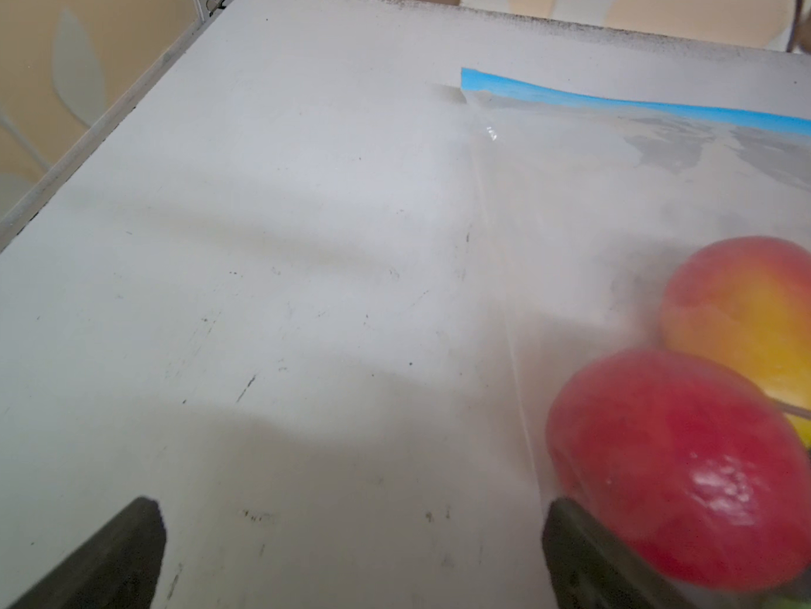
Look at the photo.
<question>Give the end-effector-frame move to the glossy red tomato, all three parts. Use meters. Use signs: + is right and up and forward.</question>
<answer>[0.082, 0.012, 0.010]</answer>
